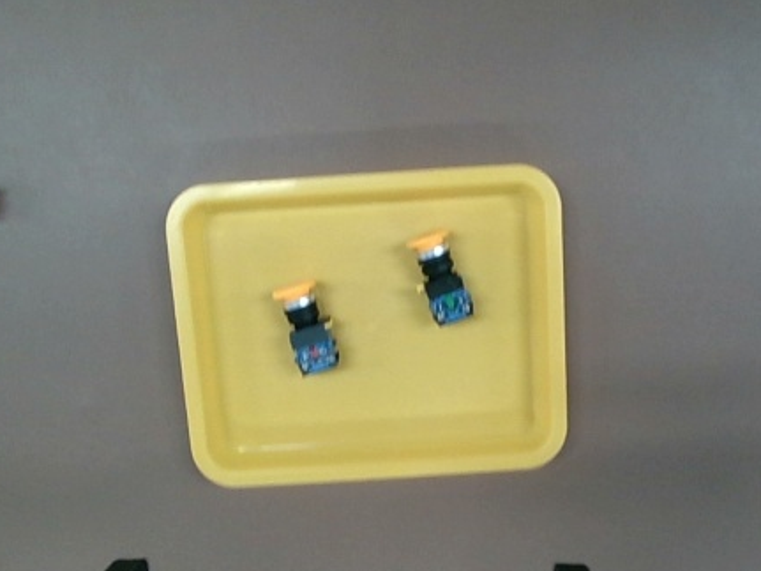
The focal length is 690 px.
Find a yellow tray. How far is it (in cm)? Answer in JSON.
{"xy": [422, 398], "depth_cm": 62.3}
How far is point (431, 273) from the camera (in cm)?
57.6
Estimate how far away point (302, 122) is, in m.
0.59
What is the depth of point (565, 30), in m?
0.57
